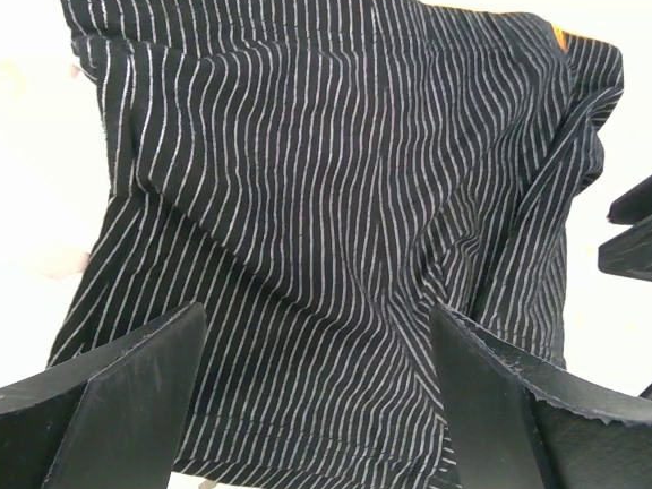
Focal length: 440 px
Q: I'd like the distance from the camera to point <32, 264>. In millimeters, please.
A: approx. 150 millimeters
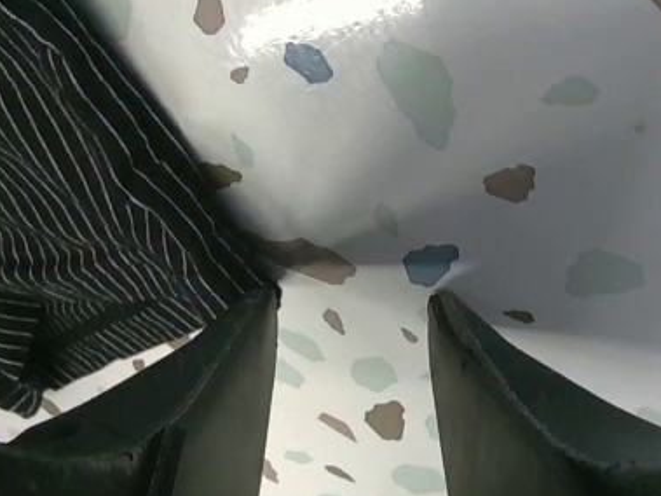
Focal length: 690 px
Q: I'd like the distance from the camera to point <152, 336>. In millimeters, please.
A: approx. 212 millimeters
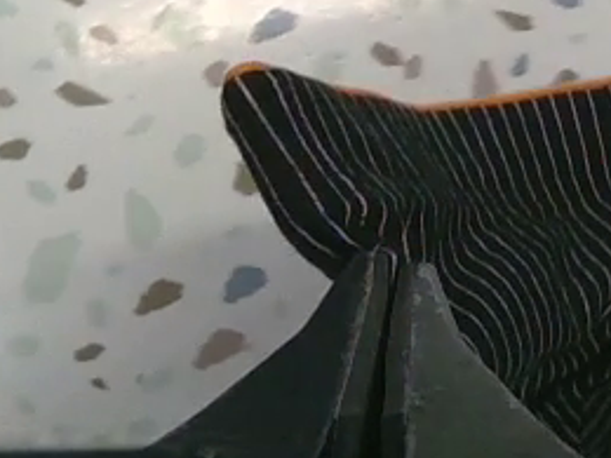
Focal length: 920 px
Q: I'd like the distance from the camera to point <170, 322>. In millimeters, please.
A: approx. 365 millimeters
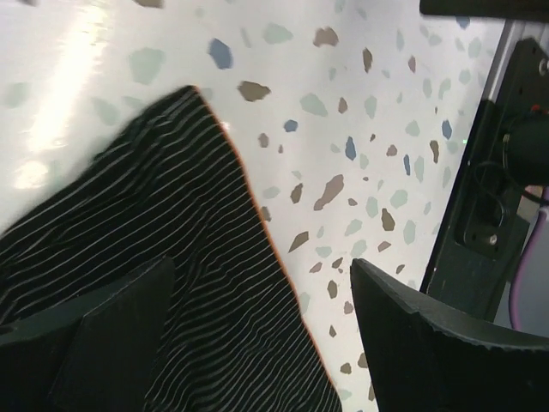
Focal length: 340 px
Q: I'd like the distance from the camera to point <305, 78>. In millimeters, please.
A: approx. 206 millimeters
